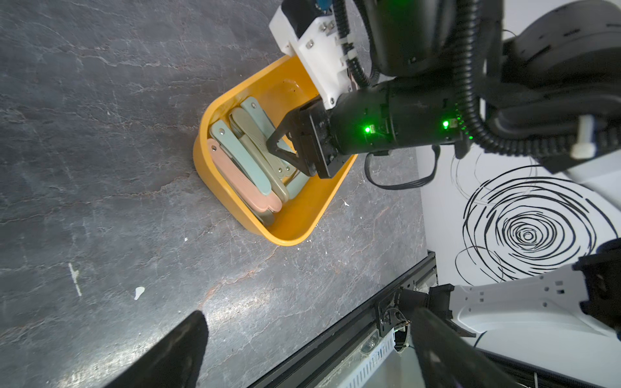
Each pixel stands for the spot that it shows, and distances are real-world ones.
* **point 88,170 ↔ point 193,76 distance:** 137 mm.
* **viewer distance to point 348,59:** 183 mm.
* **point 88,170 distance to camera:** 181 mm.
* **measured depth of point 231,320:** 251 mm.
